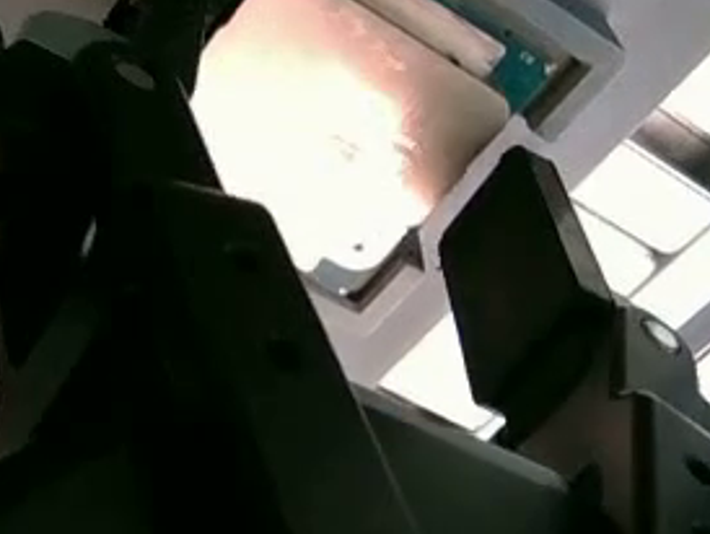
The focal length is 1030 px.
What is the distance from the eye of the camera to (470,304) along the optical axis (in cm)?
14.6

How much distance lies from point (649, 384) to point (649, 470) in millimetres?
20

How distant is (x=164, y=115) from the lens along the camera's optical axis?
0.109 meters

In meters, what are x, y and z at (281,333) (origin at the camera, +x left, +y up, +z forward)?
(0.006, -0.005, 0.085)

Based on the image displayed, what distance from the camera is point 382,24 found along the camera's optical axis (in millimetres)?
138

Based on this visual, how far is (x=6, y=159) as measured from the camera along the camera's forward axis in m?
0.105

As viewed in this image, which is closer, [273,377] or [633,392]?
[273,377]

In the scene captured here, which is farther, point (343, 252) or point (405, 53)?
point (343, 252)

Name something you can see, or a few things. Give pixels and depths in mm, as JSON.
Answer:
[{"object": "cpu", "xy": [343, 112], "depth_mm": 146}]

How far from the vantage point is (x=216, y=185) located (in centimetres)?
10.3

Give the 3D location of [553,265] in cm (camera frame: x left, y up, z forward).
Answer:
(-2.5, 0.0, 13.4)

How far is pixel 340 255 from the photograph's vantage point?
163 millimetres

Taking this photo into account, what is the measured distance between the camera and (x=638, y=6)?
6.05 inches

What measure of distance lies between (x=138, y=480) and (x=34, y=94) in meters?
0.050

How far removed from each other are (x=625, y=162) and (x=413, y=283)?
44 millimetres

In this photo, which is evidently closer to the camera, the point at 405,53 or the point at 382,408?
the point at 382,408

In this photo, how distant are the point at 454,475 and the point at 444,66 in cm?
7.0

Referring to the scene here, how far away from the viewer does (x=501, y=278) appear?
0.468 feet
